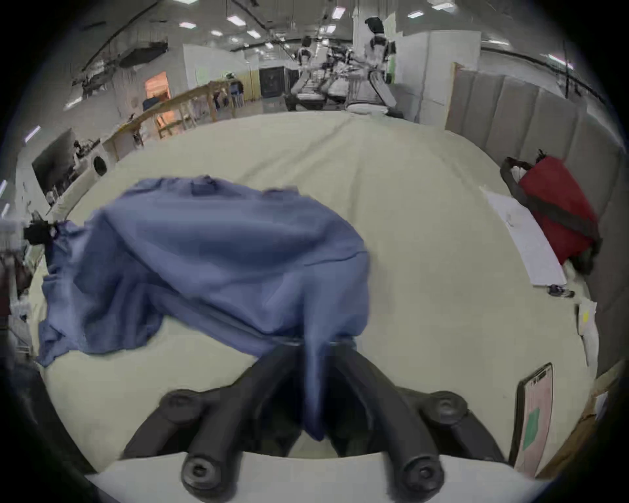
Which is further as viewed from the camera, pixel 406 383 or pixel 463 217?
pixel 463 217

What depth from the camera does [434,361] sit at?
9.7 cm

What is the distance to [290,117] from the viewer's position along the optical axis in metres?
0.547

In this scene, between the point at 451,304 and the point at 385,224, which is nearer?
the point at 451,304

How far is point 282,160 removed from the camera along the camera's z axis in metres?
0.273

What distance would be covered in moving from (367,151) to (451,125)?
0.694 metres

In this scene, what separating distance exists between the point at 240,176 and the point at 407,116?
11.431 feet

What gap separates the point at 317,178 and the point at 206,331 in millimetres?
212

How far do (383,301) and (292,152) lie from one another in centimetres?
28.4

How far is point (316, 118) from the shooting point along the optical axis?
1.677ft

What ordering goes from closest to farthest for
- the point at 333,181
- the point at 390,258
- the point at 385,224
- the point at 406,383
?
the point at 406,383
the point at 390,258
the point at 385,224
the point at 333,181

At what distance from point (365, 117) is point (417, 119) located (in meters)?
2.679

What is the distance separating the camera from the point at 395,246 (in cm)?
16.0

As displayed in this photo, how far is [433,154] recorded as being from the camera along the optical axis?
323 mm

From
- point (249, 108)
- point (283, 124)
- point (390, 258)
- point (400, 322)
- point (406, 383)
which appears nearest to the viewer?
point (406, 383)

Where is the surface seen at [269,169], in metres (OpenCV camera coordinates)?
(-0.068, -0.123, 0.256)

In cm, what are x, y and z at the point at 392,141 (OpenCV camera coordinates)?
(17.7, -24.9, 35.1)

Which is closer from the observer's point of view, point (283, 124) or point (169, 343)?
point (169, 343)

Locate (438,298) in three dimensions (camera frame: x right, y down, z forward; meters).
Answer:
(0.100, 0.038, 0.126)

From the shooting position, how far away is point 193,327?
0.309ft

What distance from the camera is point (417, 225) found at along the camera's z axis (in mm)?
177

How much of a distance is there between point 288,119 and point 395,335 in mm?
665

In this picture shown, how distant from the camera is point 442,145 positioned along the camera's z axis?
0.384 m
